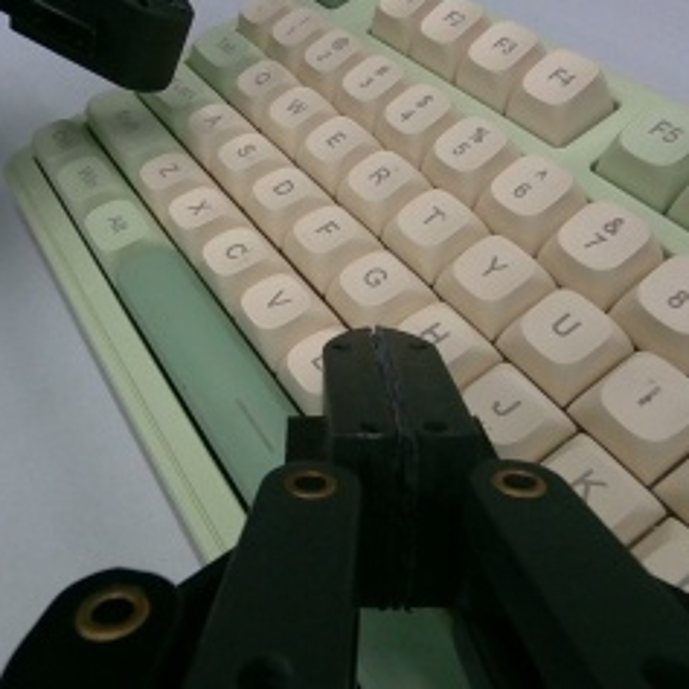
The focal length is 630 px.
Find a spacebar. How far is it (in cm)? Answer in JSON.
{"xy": [236, 402], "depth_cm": 12.2}
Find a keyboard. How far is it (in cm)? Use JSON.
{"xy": [391, 167], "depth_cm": 14.8}
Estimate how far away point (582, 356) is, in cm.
11.1
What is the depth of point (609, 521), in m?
0.10
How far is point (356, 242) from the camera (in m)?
0.14
